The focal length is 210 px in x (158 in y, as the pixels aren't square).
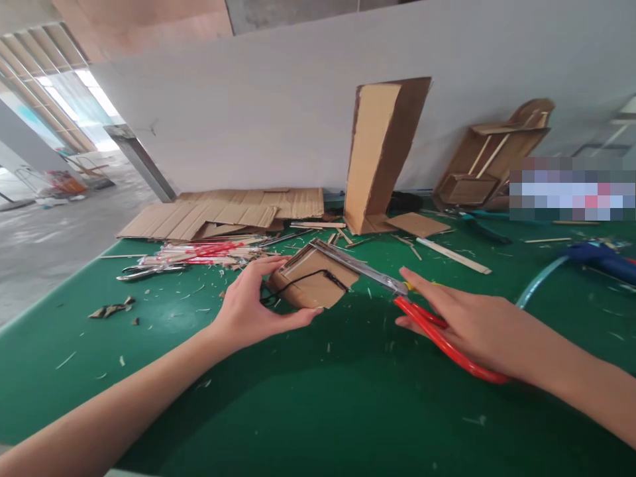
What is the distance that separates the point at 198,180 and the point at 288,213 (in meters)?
0.37

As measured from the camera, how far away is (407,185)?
0.60 metres

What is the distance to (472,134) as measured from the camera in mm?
436

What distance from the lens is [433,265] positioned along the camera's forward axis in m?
0.37

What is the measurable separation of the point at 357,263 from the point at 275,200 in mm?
345

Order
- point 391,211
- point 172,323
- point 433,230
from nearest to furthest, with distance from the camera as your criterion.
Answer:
point 172,323
point 433,230
point 391,211

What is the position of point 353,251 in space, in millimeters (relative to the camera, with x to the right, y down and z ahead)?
(65, 32, 402)

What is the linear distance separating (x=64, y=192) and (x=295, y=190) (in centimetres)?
415.9

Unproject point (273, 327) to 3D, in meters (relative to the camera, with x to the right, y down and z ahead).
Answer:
(-0.046, 0.122, 0.210)

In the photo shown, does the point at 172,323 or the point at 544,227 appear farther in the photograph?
the point at 544,227

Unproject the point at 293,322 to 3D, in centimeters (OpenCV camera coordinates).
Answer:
(-2.6, 11.6, 21.4)

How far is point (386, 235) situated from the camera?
445mm

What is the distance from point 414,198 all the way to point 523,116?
0.726 feet

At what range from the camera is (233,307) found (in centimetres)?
20.2

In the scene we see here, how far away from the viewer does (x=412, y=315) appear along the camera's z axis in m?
0.22

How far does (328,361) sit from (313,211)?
0.34 metres

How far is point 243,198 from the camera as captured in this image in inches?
21.01

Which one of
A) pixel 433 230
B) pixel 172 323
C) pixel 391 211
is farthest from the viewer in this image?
pixel 391 211

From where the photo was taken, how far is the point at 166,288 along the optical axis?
32.8 centimetres

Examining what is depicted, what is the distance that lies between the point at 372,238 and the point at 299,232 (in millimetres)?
151

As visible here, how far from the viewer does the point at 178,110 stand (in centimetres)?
58.4

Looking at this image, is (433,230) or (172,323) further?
(433,230)

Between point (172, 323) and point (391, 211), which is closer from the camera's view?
point (172, 323)
